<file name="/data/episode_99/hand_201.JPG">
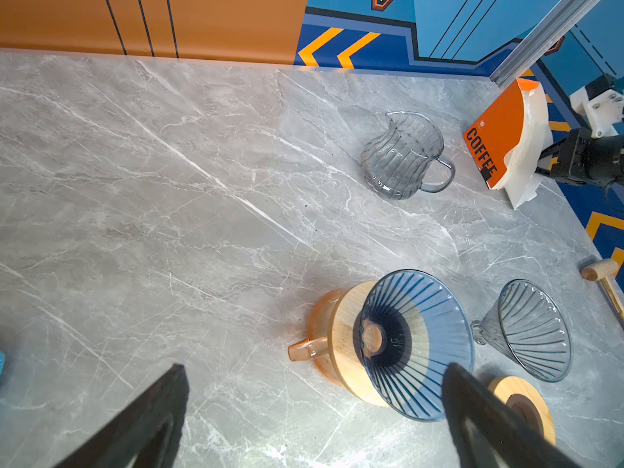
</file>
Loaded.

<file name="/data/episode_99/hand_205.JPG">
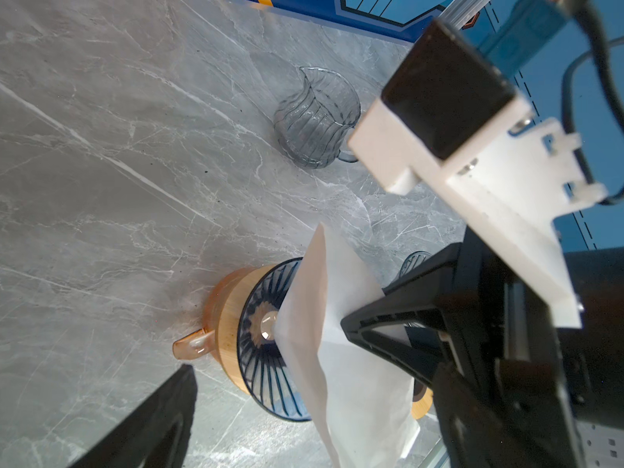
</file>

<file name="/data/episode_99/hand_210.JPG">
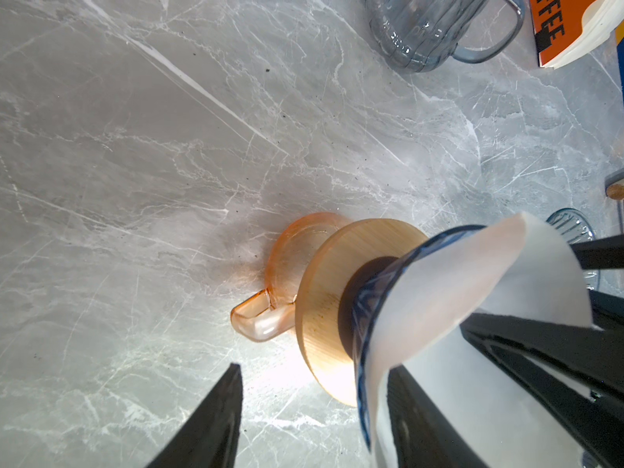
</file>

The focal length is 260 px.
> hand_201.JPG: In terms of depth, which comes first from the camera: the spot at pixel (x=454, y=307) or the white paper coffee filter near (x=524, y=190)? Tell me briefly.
The spot at pixel (x=454, y=307) is closer to the camera.
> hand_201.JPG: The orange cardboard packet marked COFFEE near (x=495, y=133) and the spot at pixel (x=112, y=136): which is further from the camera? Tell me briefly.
The orange cardboard packet marked COFFEE near (x=495, y=133).
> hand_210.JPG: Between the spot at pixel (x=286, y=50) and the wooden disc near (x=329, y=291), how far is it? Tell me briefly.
Estimated: 0.204 m.
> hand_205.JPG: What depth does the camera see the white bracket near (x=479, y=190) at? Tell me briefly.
That's 0.082 m.
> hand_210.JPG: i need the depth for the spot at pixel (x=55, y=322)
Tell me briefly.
Close to 0.177 m.
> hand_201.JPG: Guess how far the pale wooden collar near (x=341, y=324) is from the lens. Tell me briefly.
Approximately 0.231 m.
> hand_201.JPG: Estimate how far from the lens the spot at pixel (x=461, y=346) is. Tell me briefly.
It's about 0.204 m away.
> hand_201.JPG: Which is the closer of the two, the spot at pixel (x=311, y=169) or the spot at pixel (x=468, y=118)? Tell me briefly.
Going with the spot at pixel (x=311, y=169).
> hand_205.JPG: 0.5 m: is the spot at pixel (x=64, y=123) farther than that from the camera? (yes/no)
No
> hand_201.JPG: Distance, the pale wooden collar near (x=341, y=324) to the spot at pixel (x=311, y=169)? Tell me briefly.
It comes to 0.244 m.
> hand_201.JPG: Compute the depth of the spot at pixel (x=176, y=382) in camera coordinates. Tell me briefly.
Looks like 0.085 m.
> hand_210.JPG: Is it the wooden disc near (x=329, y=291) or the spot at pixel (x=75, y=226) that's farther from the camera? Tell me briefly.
It would be the spot at pixel (x=75, y=226).
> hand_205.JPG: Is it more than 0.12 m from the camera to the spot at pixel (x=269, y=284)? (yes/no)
Yes
